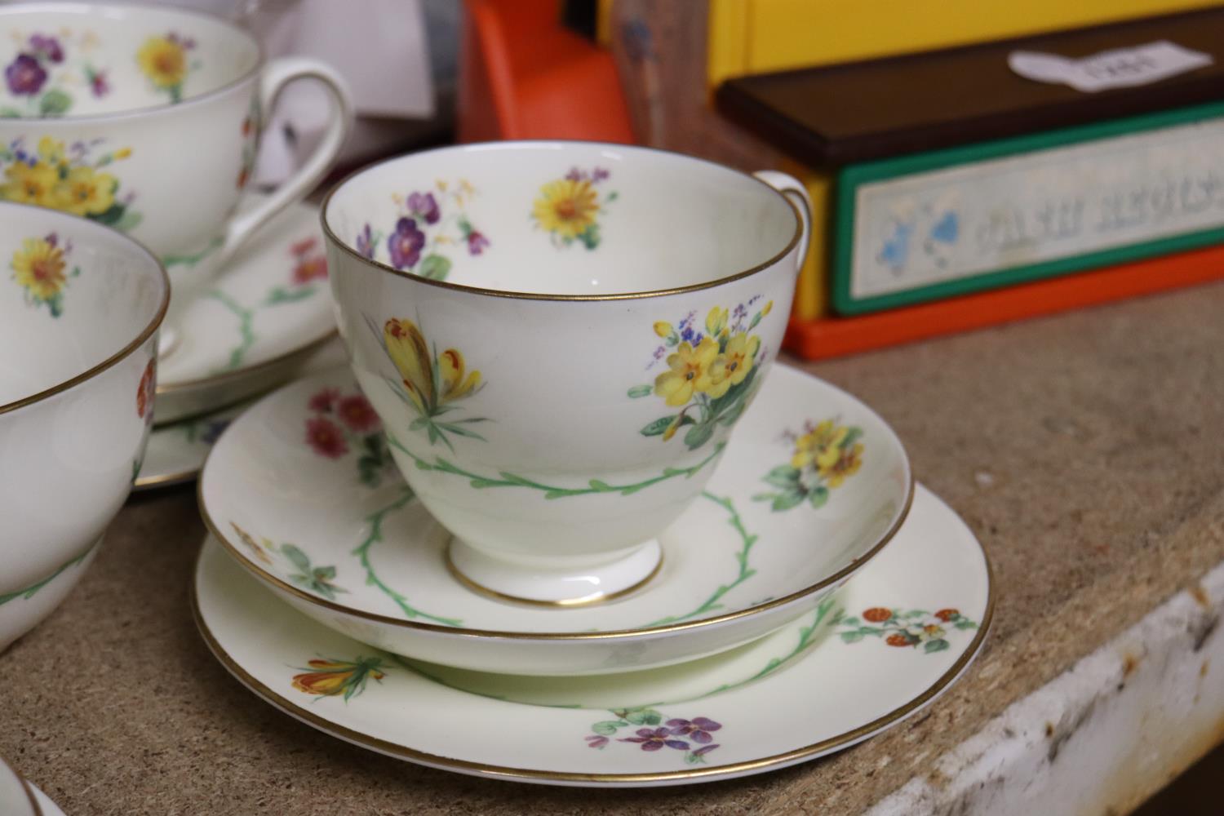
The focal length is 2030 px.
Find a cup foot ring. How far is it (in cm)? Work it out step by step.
Location: (550, 580)
Opposite edges: (447, 568), (653, 578)
Size in the image = sqrt((653 - 447)^2 + (578 - 568)^2) = 206 px
True size ≈ 4.2 cm
Distance from the camera = focal length * true size / size in the image = 2030 * 4.2 / 206 = 41.4 cm
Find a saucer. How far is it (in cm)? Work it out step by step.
Location: (640, 707)
Opposite edges: (242, 683), (977, 652)
Size in the image = sqrt((977 - 242)^2 + (683 - 652)^2) = 736 px
True size ≈ 13.9 cm
Distance from the camera = focal length * true size / size in the image = 2030 * 13.9 / 736 = 38.3 cm
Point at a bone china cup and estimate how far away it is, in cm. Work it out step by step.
Location: (560, 344)
Opposite edges: (450, 561), (658, 153)
Size in the image = sqrt((658 - 450)^2 + (561 - 153)^2) = 458 px
True size ≈ 8.9 cm
Distance from the camera = focal length * true size / size in the image = 2030 * 8.9 / 458 = 39.4 cm
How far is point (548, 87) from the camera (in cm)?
59.5
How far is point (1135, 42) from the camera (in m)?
0.586
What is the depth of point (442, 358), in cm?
37.5
